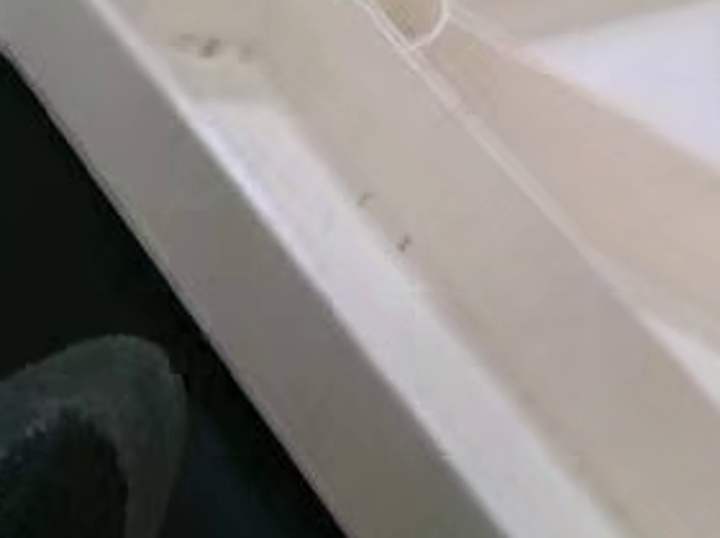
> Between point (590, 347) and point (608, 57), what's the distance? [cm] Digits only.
12.3
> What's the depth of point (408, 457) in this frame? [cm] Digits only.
13.9
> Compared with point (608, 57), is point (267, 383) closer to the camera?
yes
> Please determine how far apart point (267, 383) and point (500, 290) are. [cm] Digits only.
4.7
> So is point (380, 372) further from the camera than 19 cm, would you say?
no
